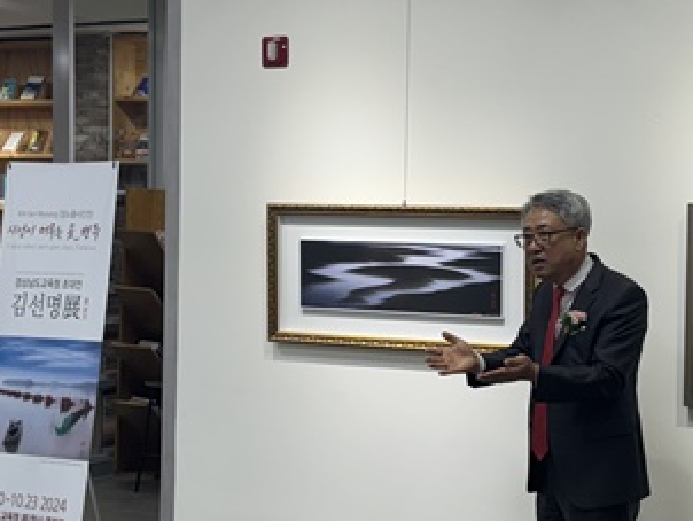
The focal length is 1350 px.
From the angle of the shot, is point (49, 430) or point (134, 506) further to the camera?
point (134, 506)

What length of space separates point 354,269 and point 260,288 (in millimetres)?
464

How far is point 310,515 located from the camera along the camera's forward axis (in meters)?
5.70

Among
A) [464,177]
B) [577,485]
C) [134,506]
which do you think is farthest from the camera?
[134,506]

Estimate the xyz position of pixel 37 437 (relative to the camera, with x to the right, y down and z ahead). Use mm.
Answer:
(-1304, 752, 5862)

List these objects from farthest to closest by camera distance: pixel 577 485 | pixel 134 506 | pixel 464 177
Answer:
pixel 134 506
pixel 464 177
pixel 577 485

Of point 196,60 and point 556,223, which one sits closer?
point 556,223

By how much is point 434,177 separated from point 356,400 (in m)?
0.98

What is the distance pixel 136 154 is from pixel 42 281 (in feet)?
14.0

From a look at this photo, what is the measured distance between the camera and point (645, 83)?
4943mm

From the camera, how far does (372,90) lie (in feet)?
18.2

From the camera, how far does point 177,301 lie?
6.06 m

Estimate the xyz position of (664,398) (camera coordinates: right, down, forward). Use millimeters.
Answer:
(1172, 508, 4910)

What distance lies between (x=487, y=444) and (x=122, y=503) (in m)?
3.93

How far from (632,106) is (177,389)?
239 centimetres

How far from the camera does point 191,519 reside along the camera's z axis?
601cm

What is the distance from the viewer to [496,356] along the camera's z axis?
4499 millimetres

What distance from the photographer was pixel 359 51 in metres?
5.58

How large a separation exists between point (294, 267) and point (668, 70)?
1.79 m

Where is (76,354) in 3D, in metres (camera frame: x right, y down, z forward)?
(-1.12, 0.40, 5.78)

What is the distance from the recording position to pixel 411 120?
5.47 m

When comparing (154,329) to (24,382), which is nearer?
(24,382)

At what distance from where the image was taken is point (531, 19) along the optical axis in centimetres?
517
